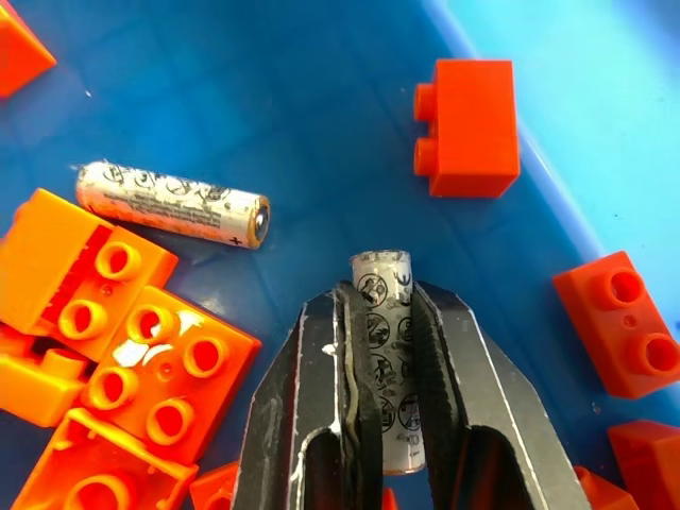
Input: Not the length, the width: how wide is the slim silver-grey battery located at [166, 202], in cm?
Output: 1.3 cm.
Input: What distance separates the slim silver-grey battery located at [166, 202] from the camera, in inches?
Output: 4.0 in.
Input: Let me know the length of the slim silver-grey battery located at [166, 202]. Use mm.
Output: 49 mm.
